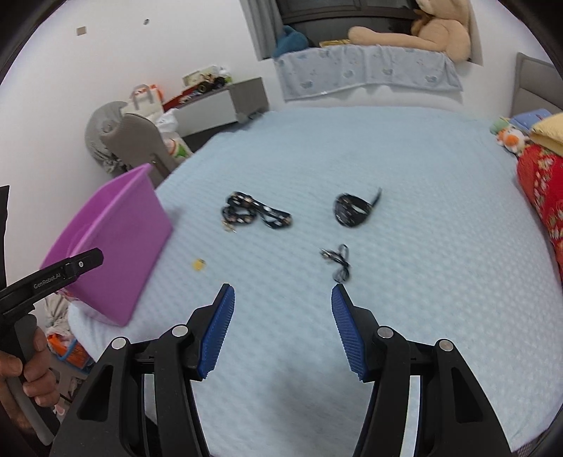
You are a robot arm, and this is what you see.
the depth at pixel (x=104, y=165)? 100.0 centimeters or so.
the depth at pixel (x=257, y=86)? 106.6 centimeters or so.
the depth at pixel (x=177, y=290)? 36.8 centimeters or so.
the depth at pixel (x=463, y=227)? 31.8 centimeters or so.
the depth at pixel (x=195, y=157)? 87.9 centimeters or so.
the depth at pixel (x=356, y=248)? 35.2 centimeters or so.
